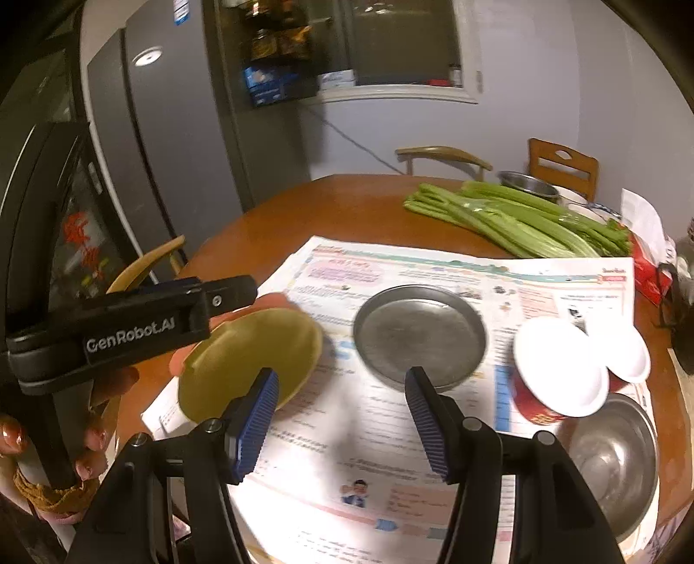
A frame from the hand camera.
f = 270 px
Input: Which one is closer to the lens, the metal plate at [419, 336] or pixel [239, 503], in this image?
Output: Pixel [239, 503]
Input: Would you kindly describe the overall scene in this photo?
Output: A hand-held gripper is in front of a brown wooden table partly covered with printed paper. On the table are a yellowish round dish held by a hand, metal dishes, white-and-red containers and a bunch of green stalks that look like celery. Wooden chairs, a tall grey cabinet or fridge and a window can be seen behind it.
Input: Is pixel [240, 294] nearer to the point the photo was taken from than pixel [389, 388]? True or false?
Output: True
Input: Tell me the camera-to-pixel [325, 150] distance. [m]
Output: 1.294 meters
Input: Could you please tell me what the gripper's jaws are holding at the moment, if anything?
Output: Nothing; the jaws are open.
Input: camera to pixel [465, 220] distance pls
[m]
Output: 0.419 meters
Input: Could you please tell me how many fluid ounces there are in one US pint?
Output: There are 16 US fluid ounces in one US pint.
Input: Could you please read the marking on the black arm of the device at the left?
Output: GenRobot.AI
